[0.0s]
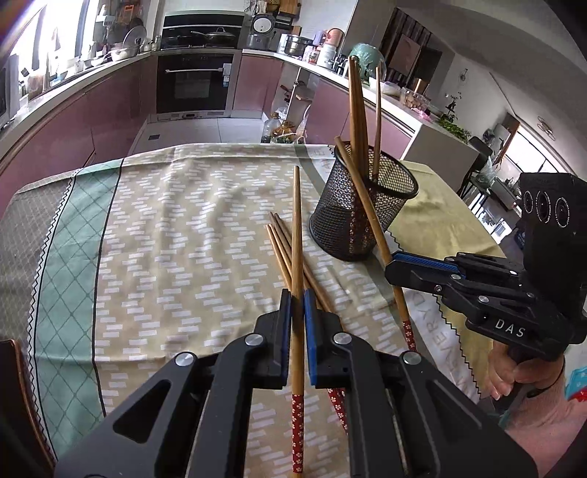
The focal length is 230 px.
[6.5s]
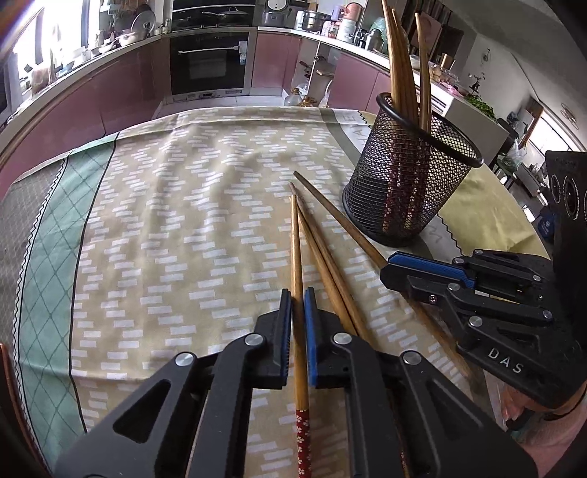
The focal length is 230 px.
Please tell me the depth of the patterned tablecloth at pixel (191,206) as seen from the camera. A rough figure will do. The camera is 16 cm from the patterned tablecloth at pixel (191,206).
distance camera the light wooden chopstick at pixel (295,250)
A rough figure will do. Looks like 15 cm.
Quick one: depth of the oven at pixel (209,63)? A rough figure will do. Approximately 158 cm.
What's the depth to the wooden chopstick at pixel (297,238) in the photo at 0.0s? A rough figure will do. Somewhere near 16 cm.
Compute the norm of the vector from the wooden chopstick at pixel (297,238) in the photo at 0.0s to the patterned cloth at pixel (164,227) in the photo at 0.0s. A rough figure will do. roughly 14 cm
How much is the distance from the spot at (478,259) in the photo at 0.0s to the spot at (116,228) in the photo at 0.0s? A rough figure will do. The distance is about 35 cm.
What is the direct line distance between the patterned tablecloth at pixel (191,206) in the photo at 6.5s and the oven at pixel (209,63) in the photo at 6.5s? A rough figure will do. Roughly 231 cm.
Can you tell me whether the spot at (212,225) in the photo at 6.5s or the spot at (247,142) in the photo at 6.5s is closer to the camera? I'd say the spot at (212,225) in the photo at 6.5s.
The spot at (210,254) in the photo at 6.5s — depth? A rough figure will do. 14 cm.
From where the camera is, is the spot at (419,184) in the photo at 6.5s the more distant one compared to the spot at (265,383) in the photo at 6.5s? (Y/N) Y
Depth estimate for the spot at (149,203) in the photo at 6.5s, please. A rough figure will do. That's 16 cm.
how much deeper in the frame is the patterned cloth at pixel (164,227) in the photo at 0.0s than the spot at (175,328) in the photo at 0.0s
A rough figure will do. The patterned cloth at pixel (164,227) in the photo at 0.0s sits 6 cm further back.
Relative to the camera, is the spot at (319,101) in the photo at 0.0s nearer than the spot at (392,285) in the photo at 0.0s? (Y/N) N
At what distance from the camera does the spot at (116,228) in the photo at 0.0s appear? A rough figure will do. Somewhere near 18 cm.
